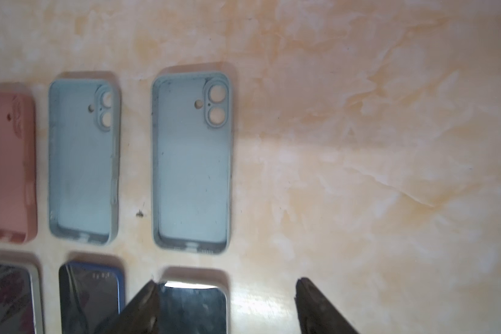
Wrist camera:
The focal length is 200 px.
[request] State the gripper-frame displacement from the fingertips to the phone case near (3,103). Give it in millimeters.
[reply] Left by 228 millimeters; up by 53 millimeters; forward by 160 millimeters.
